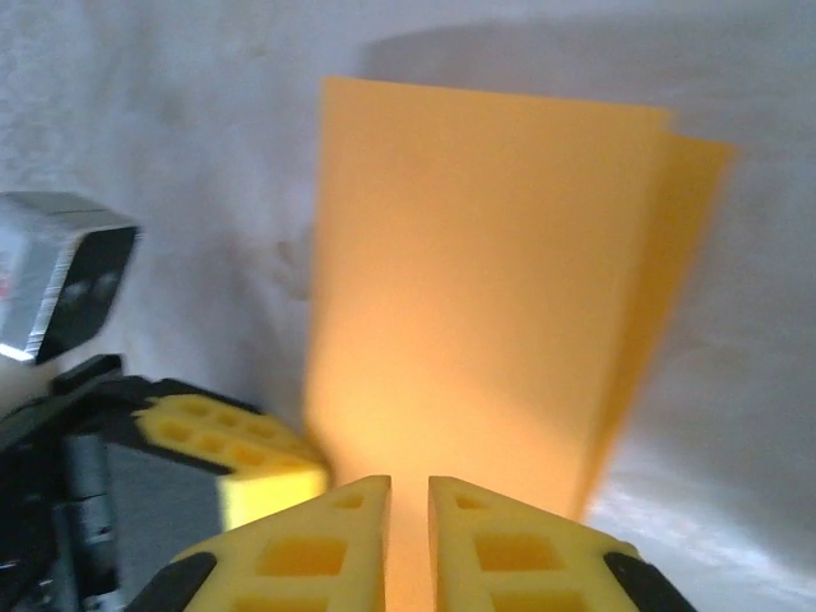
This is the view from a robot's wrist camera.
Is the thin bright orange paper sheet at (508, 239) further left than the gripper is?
nope
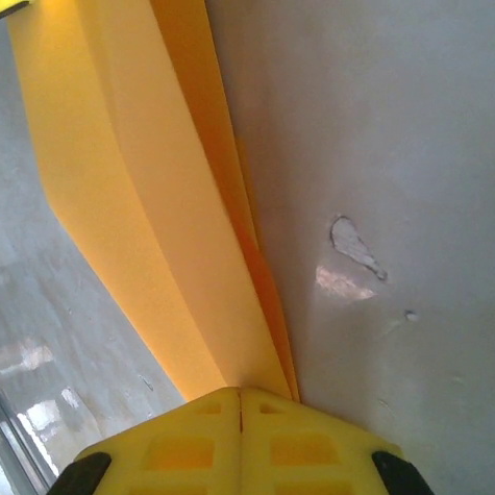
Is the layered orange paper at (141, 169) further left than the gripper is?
yep
